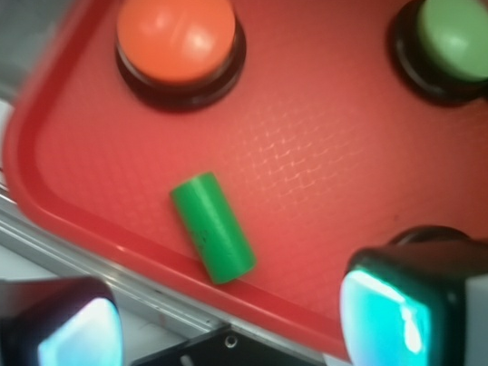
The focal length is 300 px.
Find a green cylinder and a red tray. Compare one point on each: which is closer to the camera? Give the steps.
Green cylinder: pixel (212, 228), depth: about 17.5 cm
Red tray: pixel (77, 156), depth: about 19.8 cm
Comparison: 17.5 < 19.8
Answer: green cylinder
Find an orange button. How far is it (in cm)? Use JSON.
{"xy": [176, 26], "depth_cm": 17.5}
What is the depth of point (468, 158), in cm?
21.2
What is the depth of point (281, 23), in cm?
21.7
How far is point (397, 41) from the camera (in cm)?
21.2
